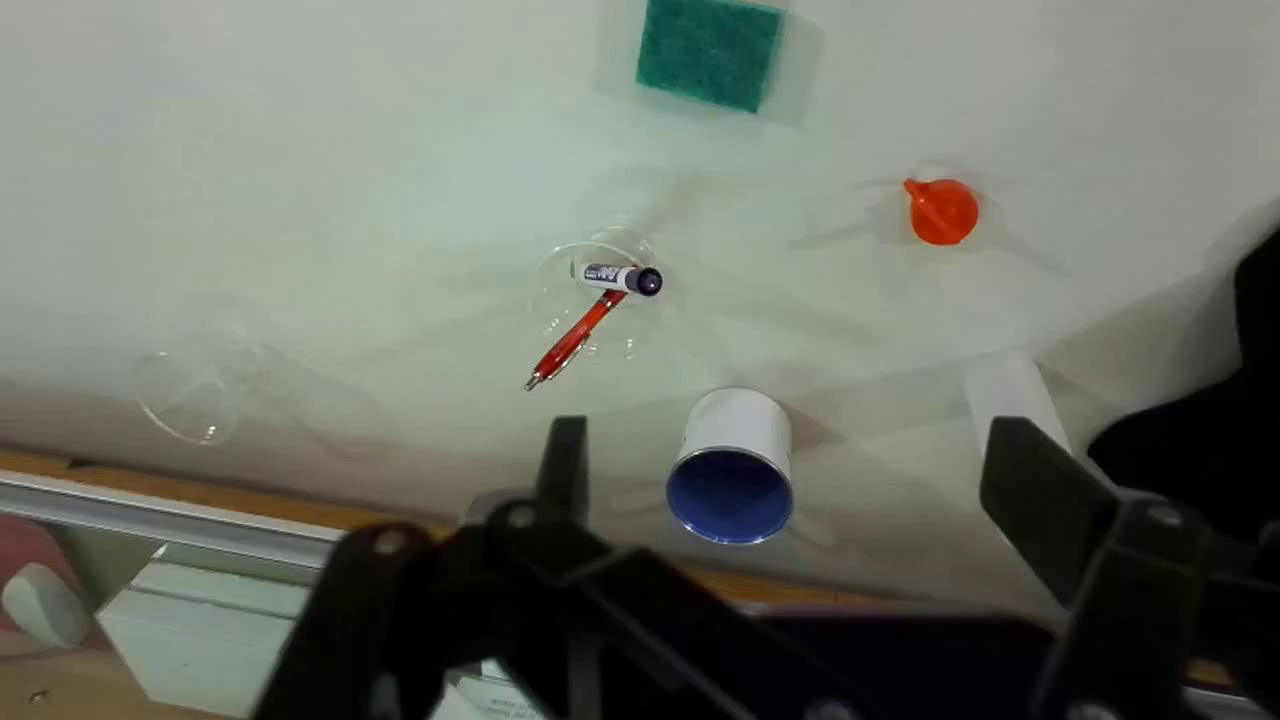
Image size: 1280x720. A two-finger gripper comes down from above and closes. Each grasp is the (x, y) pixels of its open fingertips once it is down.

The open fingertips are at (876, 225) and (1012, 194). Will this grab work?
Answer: Yes

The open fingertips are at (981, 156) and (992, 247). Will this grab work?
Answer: No

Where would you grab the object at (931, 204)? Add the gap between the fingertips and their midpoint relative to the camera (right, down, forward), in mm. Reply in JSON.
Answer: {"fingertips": [[897, 231], [989, 188]], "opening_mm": 62, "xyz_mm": [199, -102, 491]}

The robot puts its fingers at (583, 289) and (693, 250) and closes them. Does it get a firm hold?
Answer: Yes

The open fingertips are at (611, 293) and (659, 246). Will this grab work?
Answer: Yes

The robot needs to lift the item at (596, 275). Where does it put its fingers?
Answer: [[631, 317], [638, 219]]

